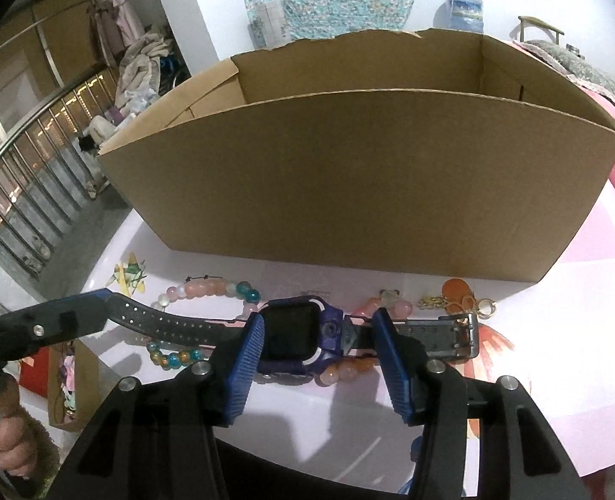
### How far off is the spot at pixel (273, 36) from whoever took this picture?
1402 millimetres

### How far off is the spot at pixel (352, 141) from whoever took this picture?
86 millimetres

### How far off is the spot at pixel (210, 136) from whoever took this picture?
98 millimetres

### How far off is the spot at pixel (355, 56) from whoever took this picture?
220 millimetres

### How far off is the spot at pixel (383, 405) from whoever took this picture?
110 millimetres

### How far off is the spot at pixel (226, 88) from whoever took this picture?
257 millimetres

